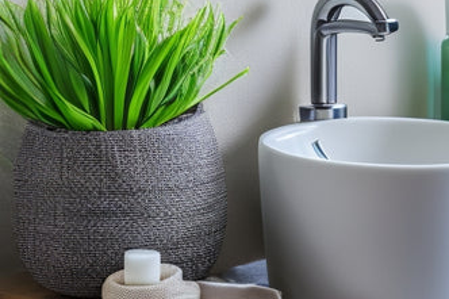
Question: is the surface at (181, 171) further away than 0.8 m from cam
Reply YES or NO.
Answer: YES

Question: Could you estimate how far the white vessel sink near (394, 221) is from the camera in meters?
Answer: 1.79 m

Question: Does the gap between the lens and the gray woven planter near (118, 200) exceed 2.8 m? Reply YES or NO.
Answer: NO

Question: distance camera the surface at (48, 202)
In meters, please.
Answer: 1.78 m

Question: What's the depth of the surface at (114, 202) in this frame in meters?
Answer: 1.79 m

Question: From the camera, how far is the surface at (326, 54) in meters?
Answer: 2.09 m

